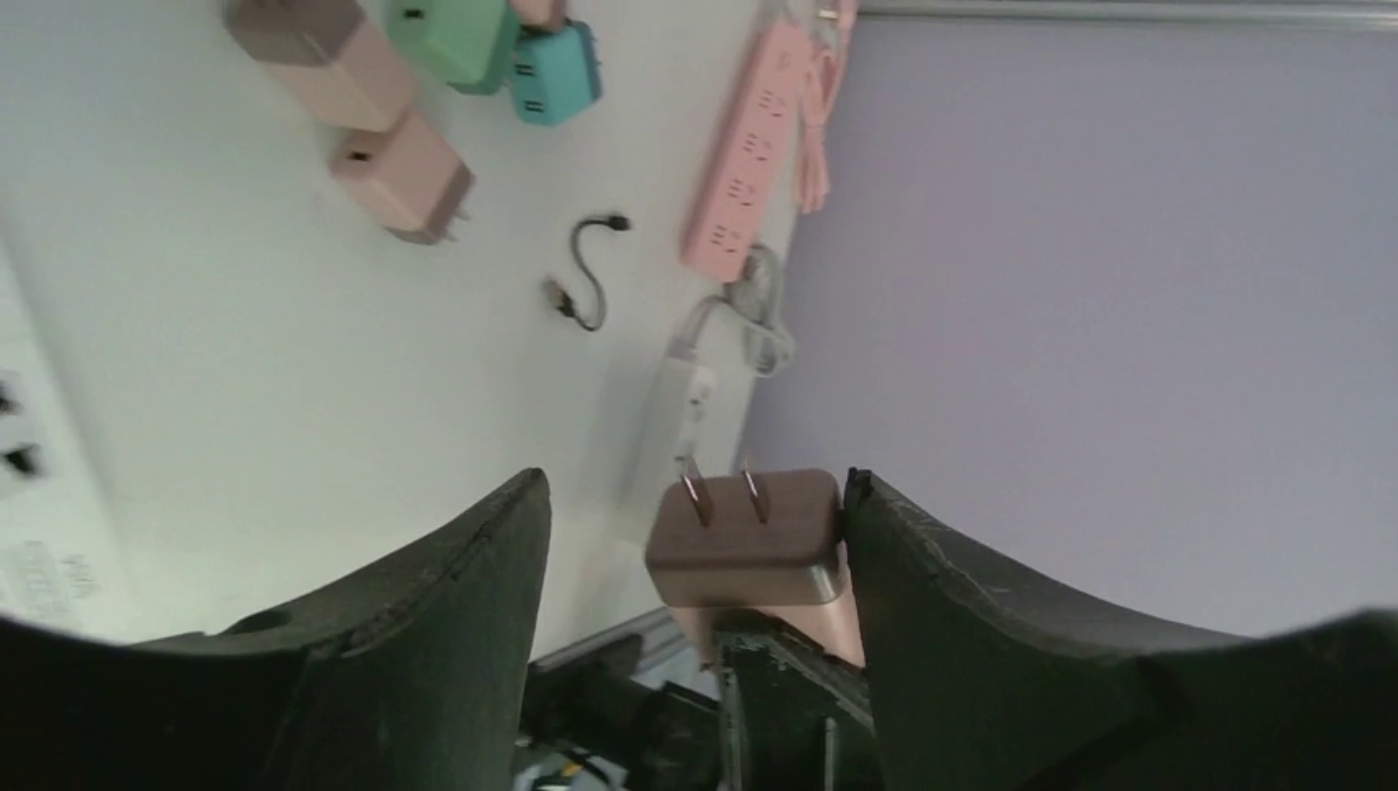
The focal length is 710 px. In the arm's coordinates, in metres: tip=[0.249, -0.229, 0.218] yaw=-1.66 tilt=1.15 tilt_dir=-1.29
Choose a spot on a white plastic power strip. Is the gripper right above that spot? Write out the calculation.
White plastic power strip: pixel (65, 592)
Where the gripper would land: (695, 482)
Gap right in the image ≈ -0.054 m
Gap up in the image ≈ -0.062 m
Image right, in the arm's axes = (cos(yaw), sin(yaw)) = (cos(-1.66), sin(-1.66)) = (-0.089, -0.996)
Image up, in the arm's axes = (-sin(yaw), cos(yaw)) = (0.996, -0.089)
Move = gap right · image right + gap up · image up = -0.054 · (-0.089, -0.996) + (-0.062) · (0.996, -0.089) = (-0.057, 0.059) m
Target = tip + move = (0.249, -0.229) + (-0.057, 0.059) = (0.192, -0.170) m
Distance to move = √((-0.057)² + 0.059²) = 0.082 m
Lined up (within 0.02 m)? 0.082 ≥ 0.02, so no
